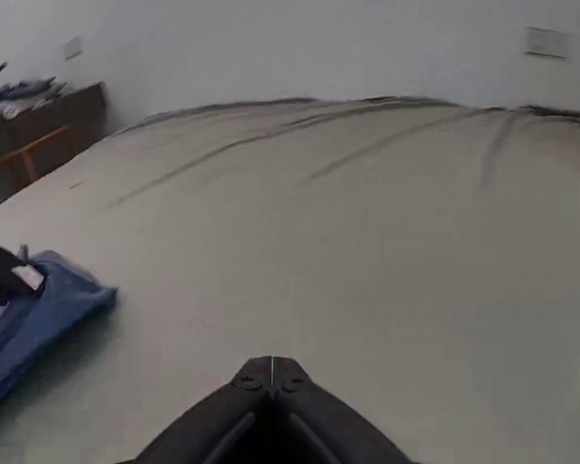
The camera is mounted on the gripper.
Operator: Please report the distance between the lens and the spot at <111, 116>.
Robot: 156.0 cm
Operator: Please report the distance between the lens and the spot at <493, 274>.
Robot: 34.9 cm
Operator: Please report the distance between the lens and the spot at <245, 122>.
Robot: 101.7 cm
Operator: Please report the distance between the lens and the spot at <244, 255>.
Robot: 44.5 cm
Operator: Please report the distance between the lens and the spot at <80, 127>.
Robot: 138.8 cm
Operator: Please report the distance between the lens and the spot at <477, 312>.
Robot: 31.0 cm
